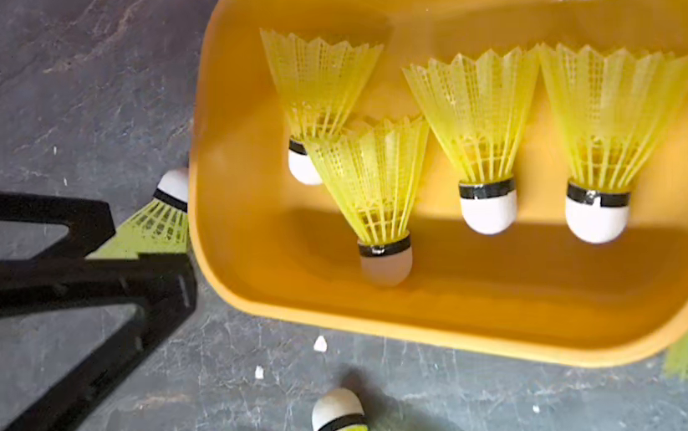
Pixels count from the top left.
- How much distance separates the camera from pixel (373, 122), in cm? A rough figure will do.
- 32 cm
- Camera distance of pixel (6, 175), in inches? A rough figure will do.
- 21 in
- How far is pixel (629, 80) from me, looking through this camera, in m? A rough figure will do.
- 0.19 m
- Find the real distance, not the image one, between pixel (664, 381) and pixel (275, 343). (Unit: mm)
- 216 mm
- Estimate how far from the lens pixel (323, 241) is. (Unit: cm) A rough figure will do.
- 33 cm
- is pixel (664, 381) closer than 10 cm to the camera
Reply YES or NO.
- NO
